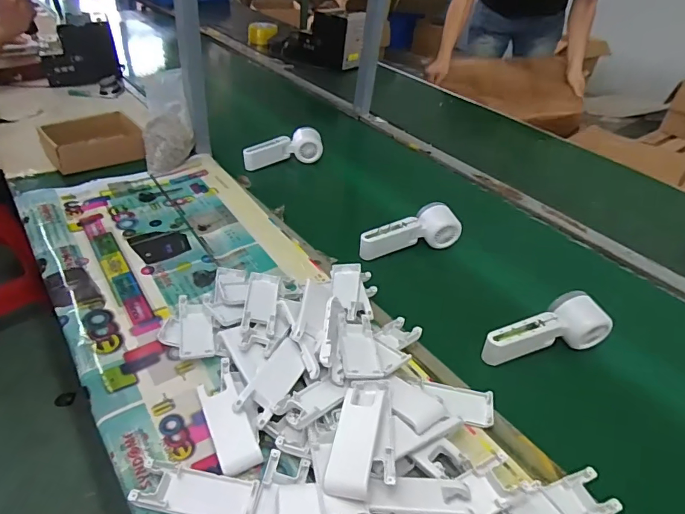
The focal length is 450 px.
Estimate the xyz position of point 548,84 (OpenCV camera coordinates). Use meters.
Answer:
(0.798, -0.675, 1.835)

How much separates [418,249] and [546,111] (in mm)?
1325

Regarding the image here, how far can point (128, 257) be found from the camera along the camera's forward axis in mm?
635

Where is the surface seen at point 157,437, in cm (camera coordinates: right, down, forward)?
(-18.1, 17.5, 42.9)

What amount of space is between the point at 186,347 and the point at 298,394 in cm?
14.5

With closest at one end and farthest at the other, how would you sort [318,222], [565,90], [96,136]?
[96,136], [318,222], [565,90]

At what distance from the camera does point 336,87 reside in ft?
4.29

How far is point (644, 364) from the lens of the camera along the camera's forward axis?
24.94 inches

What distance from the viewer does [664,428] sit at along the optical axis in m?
0.60

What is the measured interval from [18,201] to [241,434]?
0.59 m

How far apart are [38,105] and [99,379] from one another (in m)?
0.87

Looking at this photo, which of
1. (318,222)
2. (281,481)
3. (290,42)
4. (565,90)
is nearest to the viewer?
(281,481)

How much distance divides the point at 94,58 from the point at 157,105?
0.52 metres

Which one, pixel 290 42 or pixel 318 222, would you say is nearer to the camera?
pixel 318 222

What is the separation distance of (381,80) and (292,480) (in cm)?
111.6

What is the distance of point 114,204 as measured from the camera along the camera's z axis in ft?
2.43

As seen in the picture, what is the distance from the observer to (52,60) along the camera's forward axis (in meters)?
1.10

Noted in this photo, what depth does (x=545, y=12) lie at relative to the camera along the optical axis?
1.92 m

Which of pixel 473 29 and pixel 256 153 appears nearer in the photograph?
pixel 256 153

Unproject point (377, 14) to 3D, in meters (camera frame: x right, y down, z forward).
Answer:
(0.072, -0.518, 0.978)

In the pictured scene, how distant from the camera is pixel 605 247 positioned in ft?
2.58

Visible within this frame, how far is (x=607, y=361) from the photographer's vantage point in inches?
25.13

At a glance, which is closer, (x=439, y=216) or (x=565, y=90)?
(x=439, y=216)
